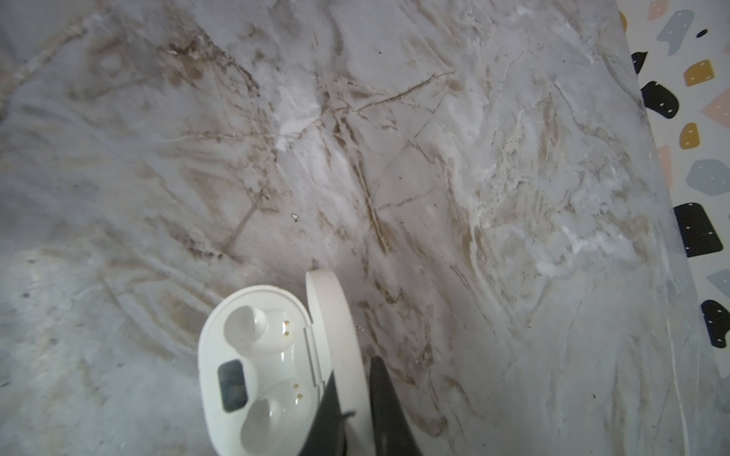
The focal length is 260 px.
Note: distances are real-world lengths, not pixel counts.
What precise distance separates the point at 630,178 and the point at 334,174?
1.048ft

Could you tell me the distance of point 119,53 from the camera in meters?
0.113

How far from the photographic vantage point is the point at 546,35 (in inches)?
9.63

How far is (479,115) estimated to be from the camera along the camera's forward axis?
19.4cm

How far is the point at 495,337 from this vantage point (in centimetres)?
16.9

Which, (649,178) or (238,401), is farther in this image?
(649,178)

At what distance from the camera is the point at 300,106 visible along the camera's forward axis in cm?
14.2

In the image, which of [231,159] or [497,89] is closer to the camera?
[231,159]

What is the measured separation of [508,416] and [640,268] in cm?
20.9

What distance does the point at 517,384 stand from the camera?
17.0cm

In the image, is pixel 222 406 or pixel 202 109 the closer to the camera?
pixel 222 406

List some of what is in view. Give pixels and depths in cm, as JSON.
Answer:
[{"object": "white charging case", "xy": [256, 375], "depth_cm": 9.0}]

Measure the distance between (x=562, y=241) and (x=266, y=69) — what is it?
0.245 meters

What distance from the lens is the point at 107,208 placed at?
0.342 ft

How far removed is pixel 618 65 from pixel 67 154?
47.6 cm

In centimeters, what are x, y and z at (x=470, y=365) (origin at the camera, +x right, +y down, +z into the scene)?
(6.9, 8.2, 15.9)

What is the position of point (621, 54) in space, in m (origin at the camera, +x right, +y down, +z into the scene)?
(0.305, -0.186, 0.297)

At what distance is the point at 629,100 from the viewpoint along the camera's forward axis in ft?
0.948
